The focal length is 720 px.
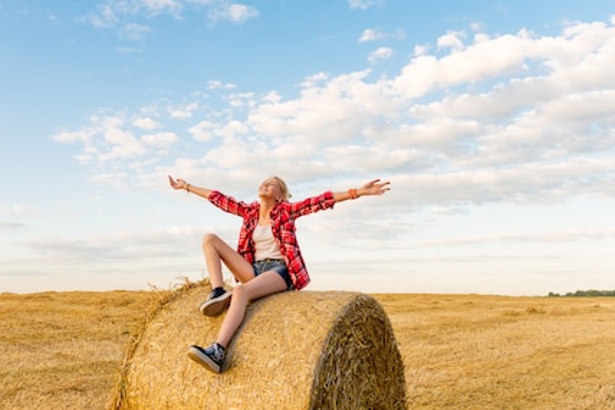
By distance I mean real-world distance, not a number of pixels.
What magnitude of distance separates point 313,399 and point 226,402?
555 mm

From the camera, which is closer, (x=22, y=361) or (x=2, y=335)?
(x=22, y=361)

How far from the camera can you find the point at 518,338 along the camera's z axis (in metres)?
15.5

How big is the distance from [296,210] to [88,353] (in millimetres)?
8249

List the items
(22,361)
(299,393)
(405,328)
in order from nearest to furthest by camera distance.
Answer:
(299,393) < (22,361) < (405,328)

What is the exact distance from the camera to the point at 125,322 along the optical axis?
1797 centimetres

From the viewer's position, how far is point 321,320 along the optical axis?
458 cm

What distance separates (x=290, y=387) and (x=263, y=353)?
12.3 inches

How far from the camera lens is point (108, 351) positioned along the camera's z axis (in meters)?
12.7

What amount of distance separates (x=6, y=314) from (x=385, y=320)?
53.0ft

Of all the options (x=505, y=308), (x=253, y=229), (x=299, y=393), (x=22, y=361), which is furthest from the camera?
(x=505, y=308)

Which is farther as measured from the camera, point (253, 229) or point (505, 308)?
point (505, 308)

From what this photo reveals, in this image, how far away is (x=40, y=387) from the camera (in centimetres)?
865

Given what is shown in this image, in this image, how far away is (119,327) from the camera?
667 inches

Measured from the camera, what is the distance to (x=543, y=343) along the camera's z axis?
14.8 meters

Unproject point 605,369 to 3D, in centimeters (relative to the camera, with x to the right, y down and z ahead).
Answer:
(455, 251, 1123)

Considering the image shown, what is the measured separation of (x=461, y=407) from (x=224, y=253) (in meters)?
4.13

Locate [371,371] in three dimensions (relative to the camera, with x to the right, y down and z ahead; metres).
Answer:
(0.47, 1.22, 5.28)

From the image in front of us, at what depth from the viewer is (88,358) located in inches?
454

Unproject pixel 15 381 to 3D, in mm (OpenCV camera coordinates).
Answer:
(-3783, 2289, 9099)

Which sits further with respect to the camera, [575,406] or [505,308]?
[505,308]

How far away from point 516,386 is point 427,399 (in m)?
1.59

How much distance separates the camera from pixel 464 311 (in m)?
23.8
